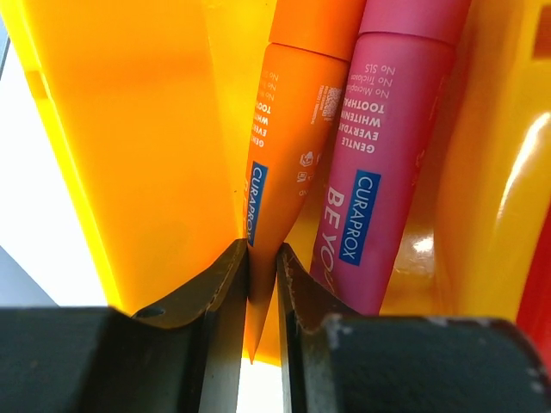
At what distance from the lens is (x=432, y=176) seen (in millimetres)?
126

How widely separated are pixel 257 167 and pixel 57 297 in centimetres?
28.9

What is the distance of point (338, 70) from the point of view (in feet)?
0.34

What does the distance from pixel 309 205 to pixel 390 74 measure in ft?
0.23

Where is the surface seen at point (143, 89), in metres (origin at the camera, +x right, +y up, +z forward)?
(-0.044, 0.040, 0.113)

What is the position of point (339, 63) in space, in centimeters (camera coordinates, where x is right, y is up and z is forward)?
(2.0, 4.5, 10.3)

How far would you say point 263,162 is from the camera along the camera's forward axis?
11.4 cm

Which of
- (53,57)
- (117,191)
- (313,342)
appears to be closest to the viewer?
(313,342)

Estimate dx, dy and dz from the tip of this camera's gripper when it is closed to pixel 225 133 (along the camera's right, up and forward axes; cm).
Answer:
(-1.8, 5.3, 0.8)

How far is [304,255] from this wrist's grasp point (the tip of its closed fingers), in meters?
0.02

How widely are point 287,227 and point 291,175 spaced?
0.074ft

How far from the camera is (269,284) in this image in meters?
0.14

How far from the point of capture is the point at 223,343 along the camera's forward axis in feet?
0.25

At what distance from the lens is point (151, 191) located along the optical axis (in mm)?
127

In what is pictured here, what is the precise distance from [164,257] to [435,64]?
118 millimetres

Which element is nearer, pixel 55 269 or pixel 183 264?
pixel 183 264

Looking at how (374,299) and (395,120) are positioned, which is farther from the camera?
(374,299)

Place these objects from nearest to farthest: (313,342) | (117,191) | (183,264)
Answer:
(313,342) → (117,191) → (183,264)

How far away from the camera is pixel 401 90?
8.8cm

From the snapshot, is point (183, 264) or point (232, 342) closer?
point (232, 342)

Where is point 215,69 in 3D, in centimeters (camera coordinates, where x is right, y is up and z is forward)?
(-2.5, 6.0, 14.4)

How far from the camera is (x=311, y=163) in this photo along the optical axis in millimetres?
116

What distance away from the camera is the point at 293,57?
102 millimetres

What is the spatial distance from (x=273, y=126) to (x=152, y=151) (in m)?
0.05

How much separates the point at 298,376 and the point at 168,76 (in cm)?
11.0

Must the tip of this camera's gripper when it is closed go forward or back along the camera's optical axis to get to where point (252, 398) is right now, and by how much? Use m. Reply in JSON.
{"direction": "forward", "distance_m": 0.102}

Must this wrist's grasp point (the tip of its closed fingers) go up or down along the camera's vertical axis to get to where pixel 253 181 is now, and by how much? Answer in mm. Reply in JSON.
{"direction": "up", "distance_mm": 27}
